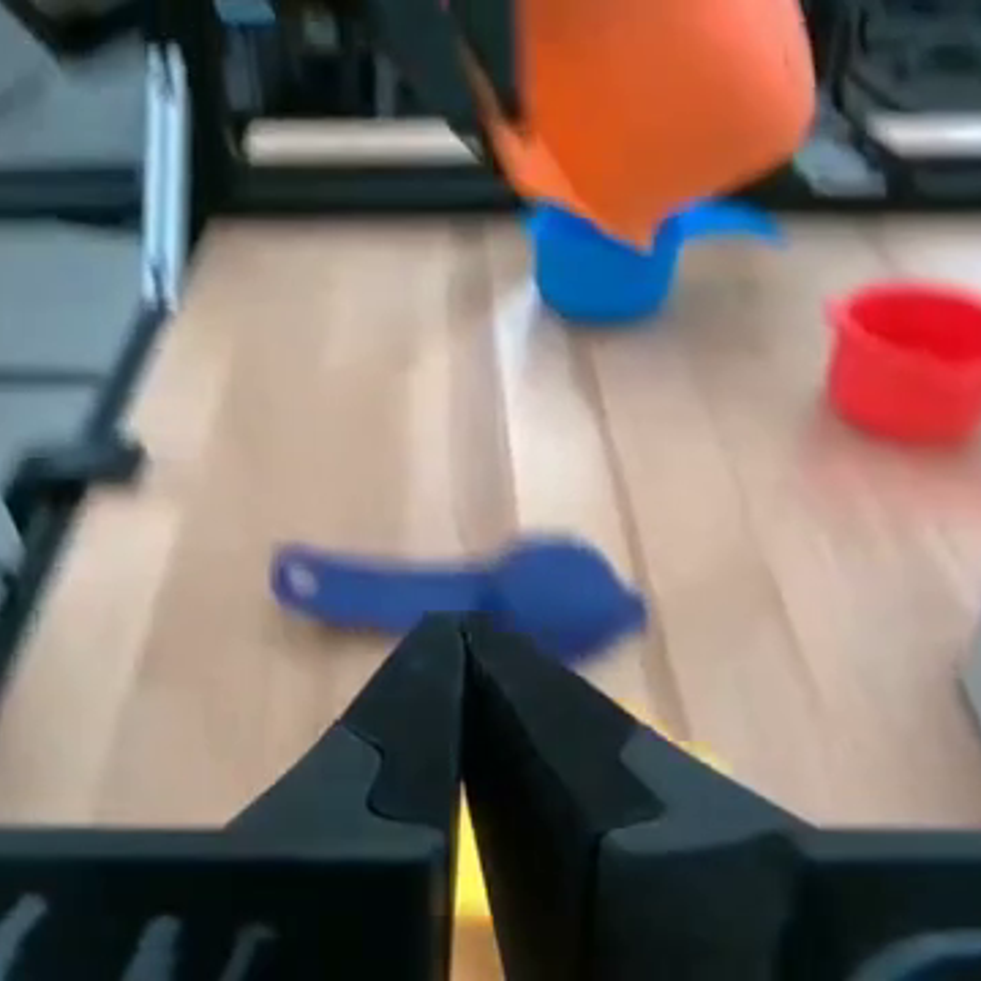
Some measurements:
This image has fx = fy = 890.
Prompt: how far is the hand from the red measuring cup at the finger tips
[A] 59.0 centimetres
[B] 24.9 centimetres
[C] 38.3 centimetres
[D] 16.2 centimetres
Response: C

